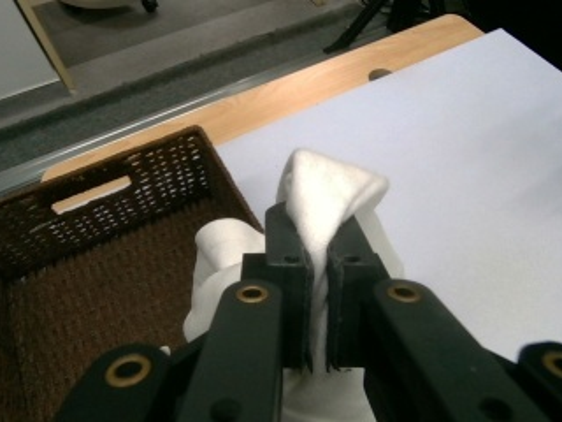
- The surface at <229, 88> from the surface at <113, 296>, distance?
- 117.4 cm
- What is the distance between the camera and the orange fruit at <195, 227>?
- Not in frame
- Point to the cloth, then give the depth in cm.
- <325, 197>, 11.0 cm
